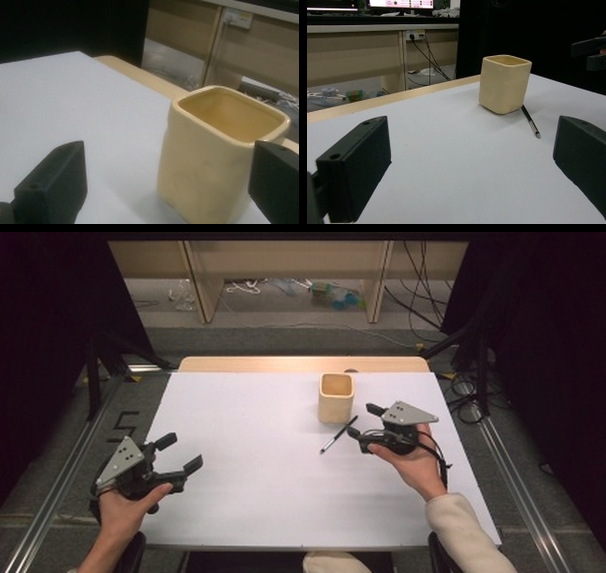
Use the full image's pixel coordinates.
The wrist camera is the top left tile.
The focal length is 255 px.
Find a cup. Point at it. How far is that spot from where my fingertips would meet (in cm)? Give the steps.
Where the fingertips would meet: pixel (165, 154), depth: about 11.2 cm
Cup: pixel (219, 155), depth: about 18.7 cm
Ahead = object depth - fingertip depth = 18.7 - 11.2 = 7.5 cm
Right of the fingertips: about 4.5 cm
Down from the fingertips: about 0.5 cm
Total distance = sqrt(ahead^2 + right^2 + down^2) = sqrt(7.5^2 + 4.5^2 + 0.5^2) = 8.8 cm
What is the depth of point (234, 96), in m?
0.245
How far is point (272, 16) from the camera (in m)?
1.341
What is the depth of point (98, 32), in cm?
142.0
